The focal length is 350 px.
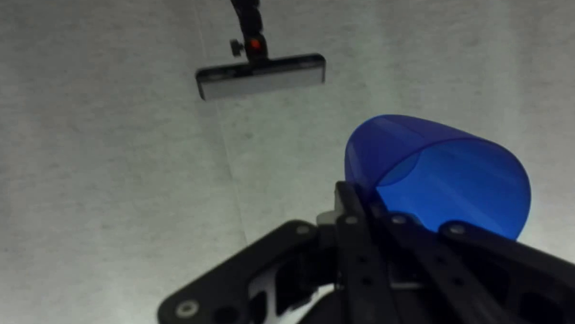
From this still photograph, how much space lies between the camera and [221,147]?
0.97 meters

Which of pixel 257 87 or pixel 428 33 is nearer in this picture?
pixel 257 87

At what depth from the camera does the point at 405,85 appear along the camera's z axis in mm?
968

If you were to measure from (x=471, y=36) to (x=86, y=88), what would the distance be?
1.04 metres

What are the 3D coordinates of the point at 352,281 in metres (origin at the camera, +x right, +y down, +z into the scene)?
(0.016, 0.030, 0.089)

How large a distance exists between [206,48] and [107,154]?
1.281ft

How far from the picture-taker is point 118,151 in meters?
0.95

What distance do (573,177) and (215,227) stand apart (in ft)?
3.45

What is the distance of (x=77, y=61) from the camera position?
905mm

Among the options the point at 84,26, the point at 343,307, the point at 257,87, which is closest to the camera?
the point at 343,307

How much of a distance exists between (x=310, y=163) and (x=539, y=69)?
69.5 centimetres

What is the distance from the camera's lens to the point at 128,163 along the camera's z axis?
0.96m

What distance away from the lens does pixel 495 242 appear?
11.3cm

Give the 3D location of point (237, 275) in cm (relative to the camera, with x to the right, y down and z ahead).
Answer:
(-1.4, 3.2, 9.8)

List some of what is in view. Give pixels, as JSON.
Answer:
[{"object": "dark blue cup", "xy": [459, 182]}]

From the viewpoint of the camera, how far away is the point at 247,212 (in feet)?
3.26

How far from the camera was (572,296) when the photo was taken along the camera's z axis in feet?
0.30

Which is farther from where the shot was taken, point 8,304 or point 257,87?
point 8,304
